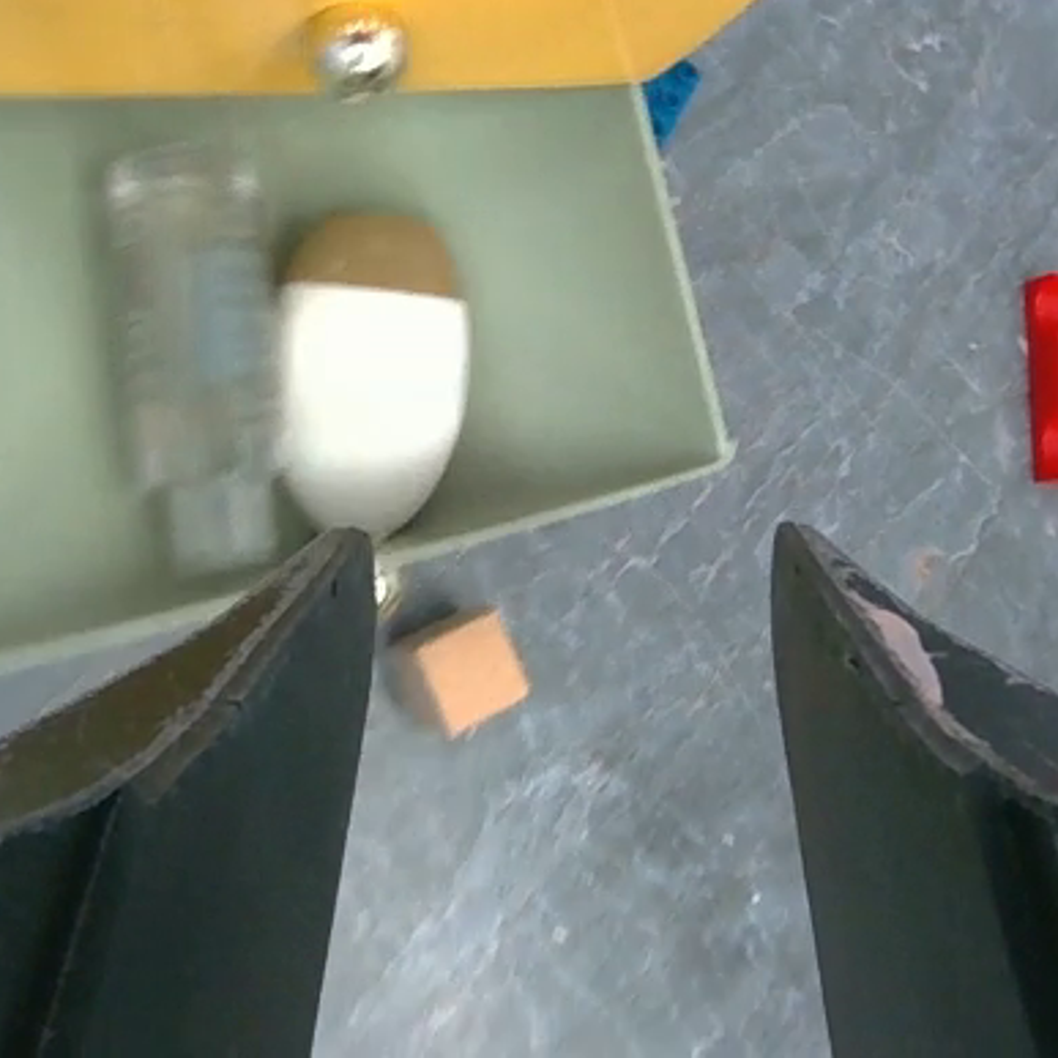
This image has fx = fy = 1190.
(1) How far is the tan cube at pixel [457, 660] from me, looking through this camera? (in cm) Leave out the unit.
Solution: 36.5
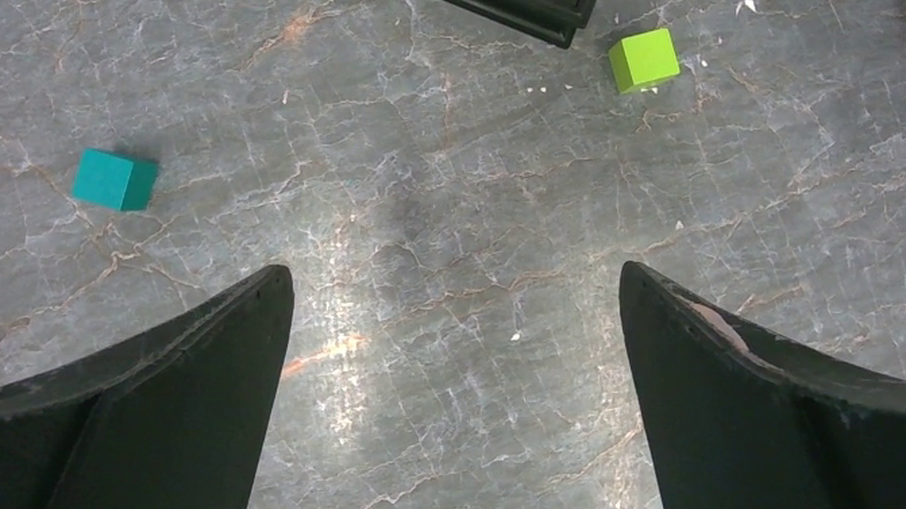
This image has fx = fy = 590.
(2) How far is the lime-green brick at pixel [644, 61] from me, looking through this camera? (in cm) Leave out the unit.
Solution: 29.1
